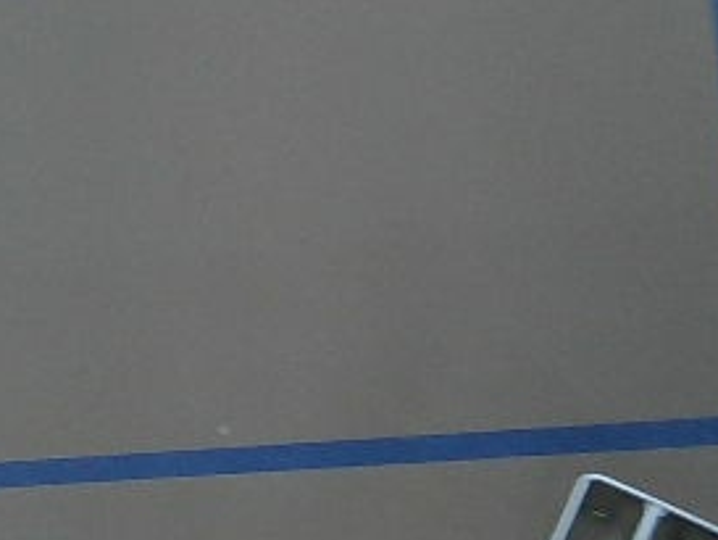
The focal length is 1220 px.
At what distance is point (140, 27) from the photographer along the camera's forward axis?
487 millimetres

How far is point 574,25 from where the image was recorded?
472mm

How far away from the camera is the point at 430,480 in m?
0.442

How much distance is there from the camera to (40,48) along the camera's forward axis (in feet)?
1.606

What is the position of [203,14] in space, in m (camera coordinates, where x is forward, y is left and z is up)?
(0.486, 0.062, 0.100)

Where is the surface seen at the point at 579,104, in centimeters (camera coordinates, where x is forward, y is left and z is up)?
(46.6, -8.1, 6.1)

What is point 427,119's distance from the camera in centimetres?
47.0

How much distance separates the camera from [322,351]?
456 millimetres

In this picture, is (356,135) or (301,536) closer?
(301,536)

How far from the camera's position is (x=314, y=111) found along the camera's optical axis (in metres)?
0.474

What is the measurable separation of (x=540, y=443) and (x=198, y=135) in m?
0.175

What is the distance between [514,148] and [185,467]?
0.170 metres

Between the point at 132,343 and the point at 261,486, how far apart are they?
7.4cm

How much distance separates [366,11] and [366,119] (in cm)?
4.3

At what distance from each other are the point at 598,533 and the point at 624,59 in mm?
173

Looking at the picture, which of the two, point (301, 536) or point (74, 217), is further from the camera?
point (74, 217)

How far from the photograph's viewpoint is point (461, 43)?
47.5 centimetres

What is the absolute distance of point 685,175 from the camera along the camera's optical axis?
458mm

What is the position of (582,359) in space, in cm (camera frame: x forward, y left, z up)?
(44.8, -8.0, -3.2)

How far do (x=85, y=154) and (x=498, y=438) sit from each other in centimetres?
19.4
